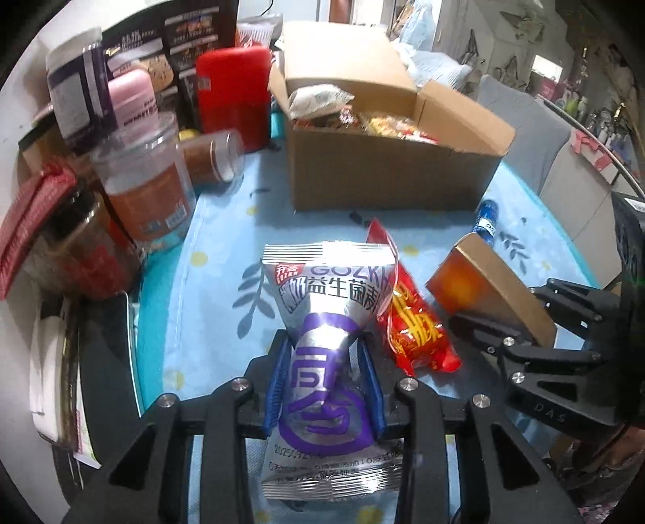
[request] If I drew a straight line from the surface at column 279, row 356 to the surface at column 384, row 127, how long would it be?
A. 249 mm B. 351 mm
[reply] B
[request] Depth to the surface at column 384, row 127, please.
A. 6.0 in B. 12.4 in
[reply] B
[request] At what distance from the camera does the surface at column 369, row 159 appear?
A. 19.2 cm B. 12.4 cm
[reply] A
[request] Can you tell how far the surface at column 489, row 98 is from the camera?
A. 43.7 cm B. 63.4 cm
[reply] B
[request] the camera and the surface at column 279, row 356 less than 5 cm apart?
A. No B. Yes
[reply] A
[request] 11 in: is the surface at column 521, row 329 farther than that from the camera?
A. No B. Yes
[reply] A
